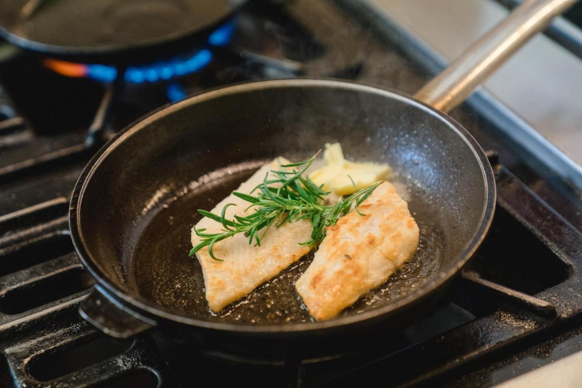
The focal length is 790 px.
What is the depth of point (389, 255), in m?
0.483
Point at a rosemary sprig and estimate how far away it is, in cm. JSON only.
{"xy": [282, 207], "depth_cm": 50.4}
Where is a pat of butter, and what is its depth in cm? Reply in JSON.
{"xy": [346, 170], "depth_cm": 54.7}
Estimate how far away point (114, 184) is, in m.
0.533
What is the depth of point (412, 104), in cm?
54.3
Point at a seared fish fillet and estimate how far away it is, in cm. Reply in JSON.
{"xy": [245, 254], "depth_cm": 49.9}
